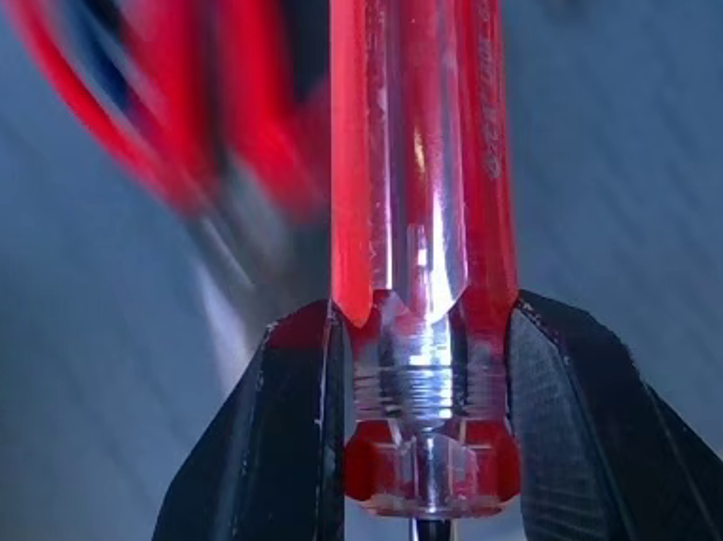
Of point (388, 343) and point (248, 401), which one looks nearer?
point (248, 401)

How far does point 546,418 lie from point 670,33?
0.208 meters

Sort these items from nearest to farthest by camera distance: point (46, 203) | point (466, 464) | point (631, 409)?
point (631, 409)
point (466, 464)
point (46, 203)

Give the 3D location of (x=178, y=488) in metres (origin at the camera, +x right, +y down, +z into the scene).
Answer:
(-0.017, 0.020, 0.068)

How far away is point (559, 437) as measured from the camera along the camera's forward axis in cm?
7.6

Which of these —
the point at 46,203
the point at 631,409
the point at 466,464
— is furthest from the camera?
the point at 46,203

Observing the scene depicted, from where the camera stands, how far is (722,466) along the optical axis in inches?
2.65

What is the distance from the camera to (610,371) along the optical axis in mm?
77

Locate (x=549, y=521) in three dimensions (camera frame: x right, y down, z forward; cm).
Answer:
(2.0, 2.6, 7.9)

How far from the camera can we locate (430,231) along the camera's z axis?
99 mm

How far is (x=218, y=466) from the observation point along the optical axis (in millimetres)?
69

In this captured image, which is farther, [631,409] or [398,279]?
[398,279]

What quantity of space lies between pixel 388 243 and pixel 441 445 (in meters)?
0.027

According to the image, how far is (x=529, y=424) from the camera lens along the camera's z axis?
9.1cm

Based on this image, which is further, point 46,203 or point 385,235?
point 46,203

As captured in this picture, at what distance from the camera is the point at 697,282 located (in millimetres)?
297

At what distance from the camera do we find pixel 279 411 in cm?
7.4

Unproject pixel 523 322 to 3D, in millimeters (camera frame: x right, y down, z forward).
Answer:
(20, 7, 95)

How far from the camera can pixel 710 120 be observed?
265mm

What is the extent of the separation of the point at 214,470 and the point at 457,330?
0.130 feet

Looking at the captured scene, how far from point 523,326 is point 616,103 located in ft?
0.606

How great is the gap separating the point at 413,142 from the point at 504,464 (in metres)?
0.044
